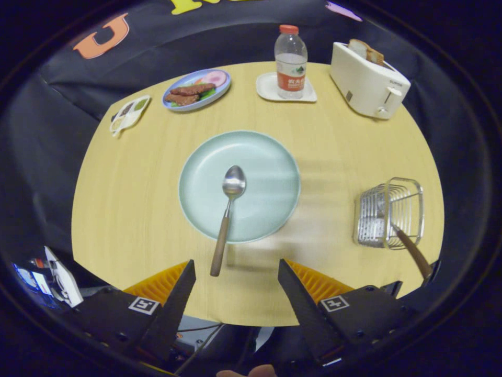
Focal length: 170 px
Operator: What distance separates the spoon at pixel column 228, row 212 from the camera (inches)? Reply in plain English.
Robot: The spoon at pixel column 228, row 212 is at a depth of 9.9 in.
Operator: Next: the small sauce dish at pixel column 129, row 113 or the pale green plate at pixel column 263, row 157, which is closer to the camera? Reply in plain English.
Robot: Comparing the small sauce dish at pixel column 129, row 113 with the pale green plate at pixel column 263, row 157, the nearer to the camera is the pale green plate.
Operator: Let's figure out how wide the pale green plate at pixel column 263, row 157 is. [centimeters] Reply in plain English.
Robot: The span of the pale green plate at pixel column 263, row 157 from edge to edge is 20.3 cm.
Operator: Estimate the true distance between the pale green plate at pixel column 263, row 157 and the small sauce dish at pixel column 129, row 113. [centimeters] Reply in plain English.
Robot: Measured point to point, the pale green plate at pixel column 263, row 157 and the small sauce dish at pixel column 129, row 113 are 48.1 cm apart.
